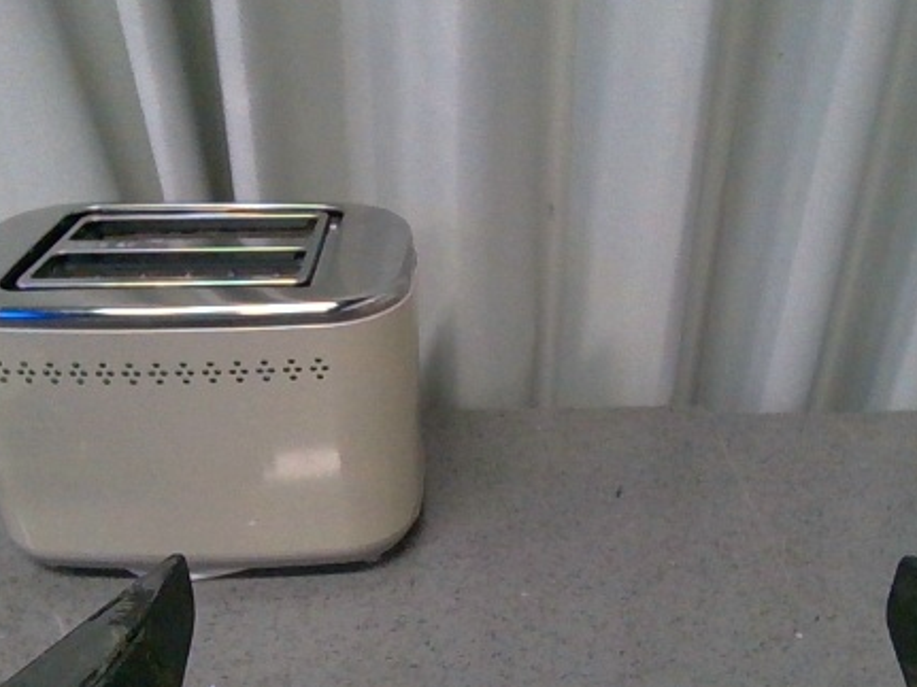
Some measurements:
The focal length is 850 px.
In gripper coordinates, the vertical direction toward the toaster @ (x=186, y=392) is down.
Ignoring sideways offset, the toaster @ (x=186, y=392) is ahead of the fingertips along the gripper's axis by 29 centimeters.
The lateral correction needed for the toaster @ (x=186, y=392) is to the left.
